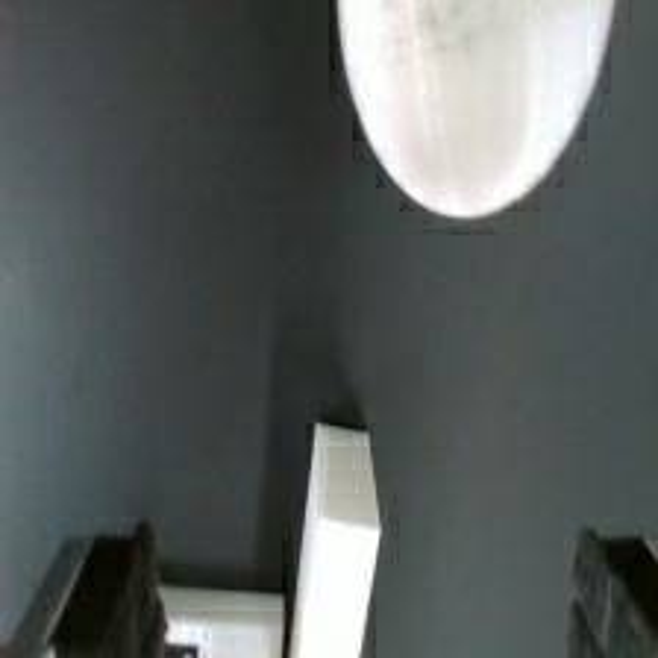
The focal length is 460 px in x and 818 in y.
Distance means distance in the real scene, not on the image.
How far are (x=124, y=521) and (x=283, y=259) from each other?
8.9 cm

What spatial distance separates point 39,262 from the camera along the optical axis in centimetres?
15.1

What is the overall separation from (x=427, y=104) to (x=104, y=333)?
0.122 m

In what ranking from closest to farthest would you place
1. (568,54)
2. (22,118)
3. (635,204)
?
(568,54)
(22,118)
(635,204)

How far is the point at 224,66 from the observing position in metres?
0.139

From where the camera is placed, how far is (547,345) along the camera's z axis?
176 millimetres

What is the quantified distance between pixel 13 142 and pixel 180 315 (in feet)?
0.186

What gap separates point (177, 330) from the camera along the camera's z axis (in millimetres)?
162

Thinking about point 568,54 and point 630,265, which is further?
point 630,265

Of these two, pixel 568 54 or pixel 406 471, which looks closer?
pixel 568 54

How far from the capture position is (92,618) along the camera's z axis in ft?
0.225

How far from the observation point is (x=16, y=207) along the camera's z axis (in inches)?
5.74

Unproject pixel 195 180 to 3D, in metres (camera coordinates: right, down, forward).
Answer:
(-0.044, -0.026, 0.148)

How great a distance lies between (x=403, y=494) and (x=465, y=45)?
12.5cm

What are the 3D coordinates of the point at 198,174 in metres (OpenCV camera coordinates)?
(-0.043, -0.027, 0.148)

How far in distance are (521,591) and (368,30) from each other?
6.79 inches

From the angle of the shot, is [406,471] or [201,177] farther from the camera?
[406,471]

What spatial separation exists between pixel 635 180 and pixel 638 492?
8.3 cm

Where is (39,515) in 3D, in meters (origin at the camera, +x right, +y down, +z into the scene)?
(-0.113, 0.041, 0.178)

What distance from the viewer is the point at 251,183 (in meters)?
0.150

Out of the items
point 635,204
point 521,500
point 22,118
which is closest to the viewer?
point 22,118

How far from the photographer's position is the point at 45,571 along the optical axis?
186 mm

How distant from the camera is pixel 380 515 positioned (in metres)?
0.192
